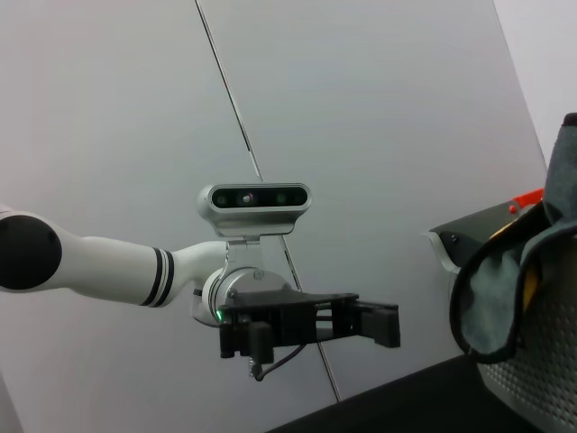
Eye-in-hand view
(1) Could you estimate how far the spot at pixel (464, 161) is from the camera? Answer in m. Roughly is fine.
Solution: 0.78
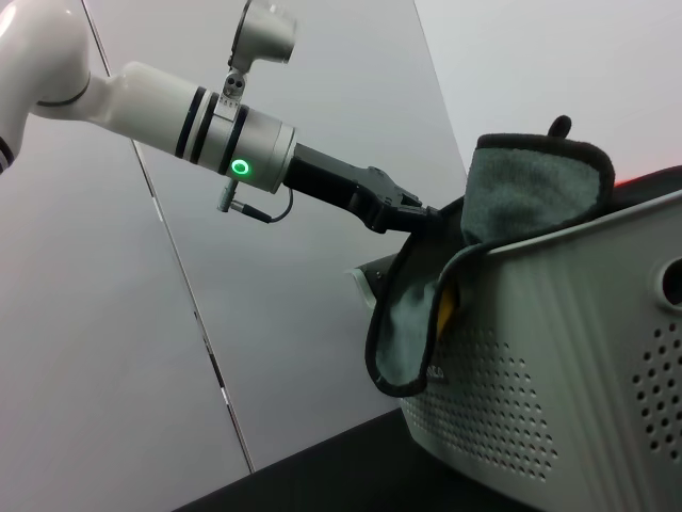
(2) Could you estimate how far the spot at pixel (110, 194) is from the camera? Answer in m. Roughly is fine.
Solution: 0.72
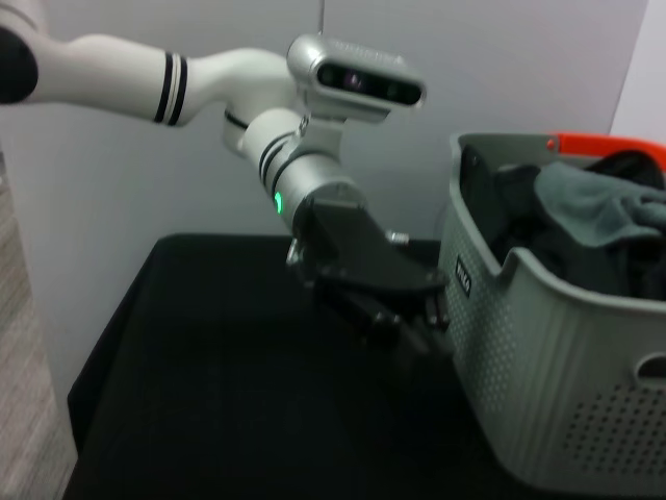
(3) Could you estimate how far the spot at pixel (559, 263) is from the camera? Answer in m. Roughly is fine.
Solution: 0.55
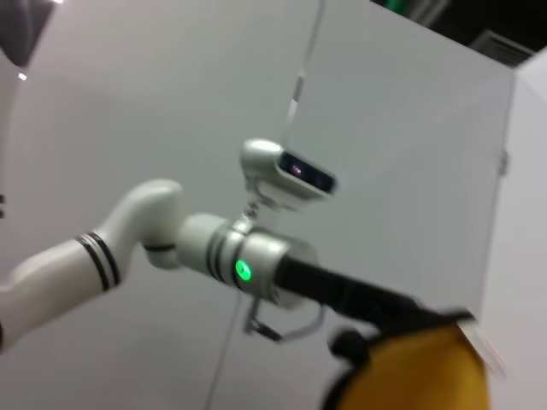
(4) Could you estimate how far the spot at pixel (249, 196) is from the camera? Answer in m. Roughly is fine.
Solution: 0.83
